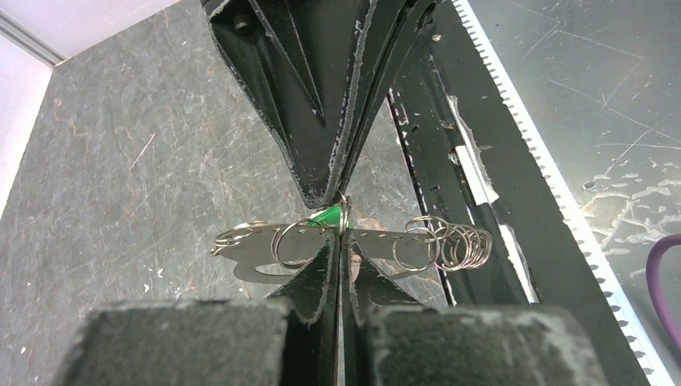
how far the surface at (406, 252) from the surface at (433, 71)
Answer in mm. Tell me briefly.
Estimated: 303 mm.
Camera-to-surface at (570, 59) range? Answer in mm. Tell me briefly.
I'd estimate 361 mm.
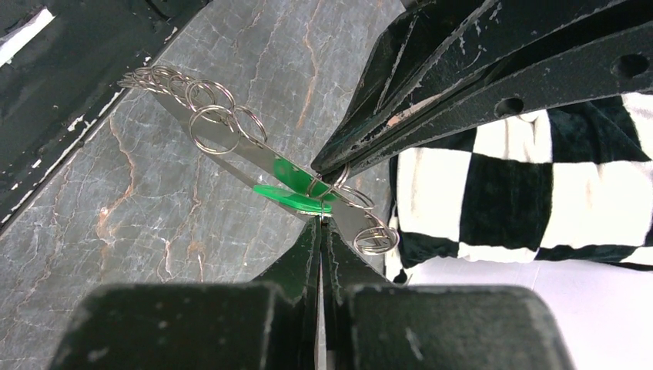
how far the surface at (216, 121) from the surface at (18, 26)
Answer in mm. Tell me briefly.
Estimated: 166 mm.
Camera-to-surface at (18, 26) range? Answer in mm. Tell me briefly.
I'd estimate 211 mm.
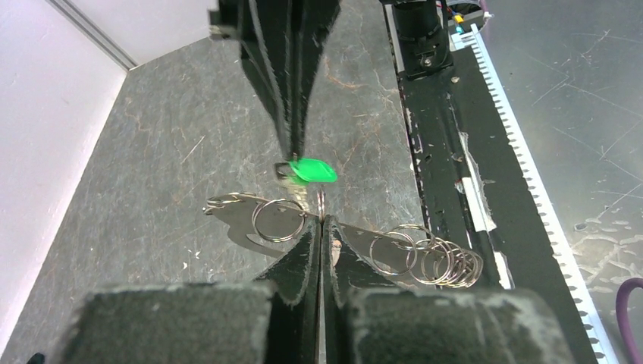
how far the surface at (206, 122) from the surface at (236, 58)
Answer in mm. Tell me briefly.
Estimated: 179 mm.
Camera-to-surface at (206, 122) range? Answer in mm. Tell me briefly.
I'd estimate 642 mm.
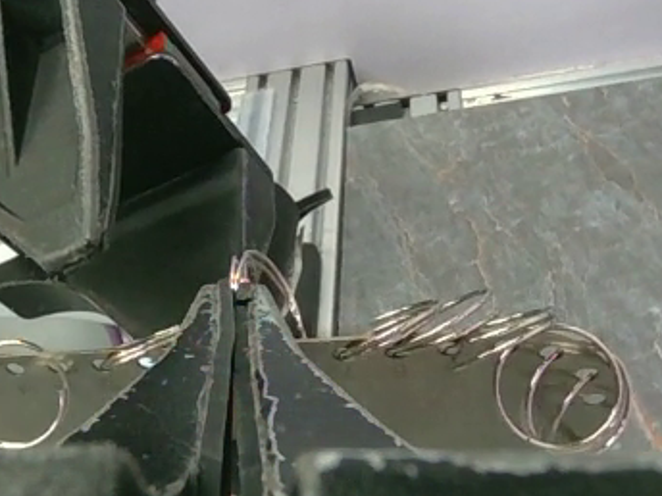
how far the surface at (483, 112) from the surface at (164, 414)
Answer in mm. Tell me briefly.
Estimated: 563 mm.
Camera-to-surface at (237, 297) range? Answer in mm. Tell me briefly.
I'd estimate 138 mm.
